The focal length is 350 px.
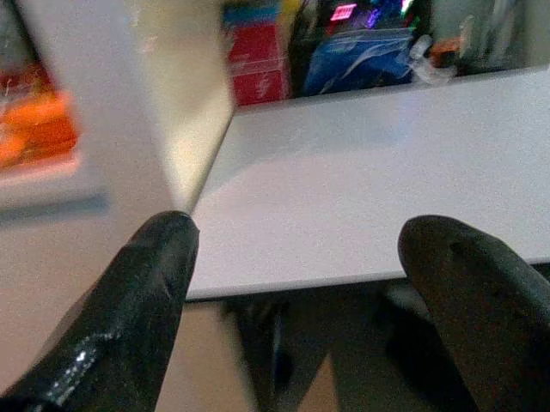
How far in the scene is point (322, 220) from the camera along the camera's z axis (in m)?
0.35

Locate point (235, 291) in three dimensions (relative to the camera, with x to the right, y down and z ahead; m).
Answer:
(-0.030, 0.071, 0.275)

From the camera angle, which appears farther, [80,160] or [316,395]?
[316,395]

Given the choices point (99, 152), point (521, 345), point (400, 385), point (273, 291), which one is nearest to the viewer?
point (521, 345)

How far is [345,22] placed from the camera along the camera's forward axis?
3.333ft

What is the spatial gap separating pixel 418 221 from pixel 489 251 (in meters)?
0.03

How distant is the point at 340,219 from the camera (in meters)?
0.35

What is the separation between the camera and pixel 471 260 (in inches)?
2.85

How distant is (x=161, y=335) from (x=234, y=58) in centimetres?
90.3

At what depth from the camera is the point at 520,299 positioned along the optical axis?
6.1 centimetres

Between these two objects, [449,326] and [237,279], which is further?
[237,279]

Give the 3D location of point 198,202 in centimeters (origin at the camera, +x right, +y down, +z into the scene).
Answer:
(-9.5, 0.1, 43.5)

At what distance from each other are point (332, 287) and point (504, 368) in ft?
0.67

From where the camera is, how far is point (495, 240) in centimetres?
7.4

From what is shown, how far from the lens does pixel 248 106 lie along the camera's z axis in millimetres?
923

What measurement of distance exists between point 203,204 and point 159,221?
347 millimetres

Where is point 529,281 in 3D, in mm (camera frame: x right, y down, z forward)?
(47, 15, 63)

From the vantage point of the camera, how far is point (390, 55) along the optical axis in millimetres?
896

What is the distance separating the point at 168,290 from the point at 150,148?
0.35 m

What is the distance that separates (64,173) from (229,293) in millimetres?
277

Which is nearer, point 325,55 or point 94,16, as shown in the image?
point 94,16

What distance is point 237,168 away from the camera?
523 millimetres

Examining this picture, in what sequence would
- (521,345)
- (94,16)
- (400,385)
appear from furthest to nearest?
(400,385) > (94,16) > (521,345)
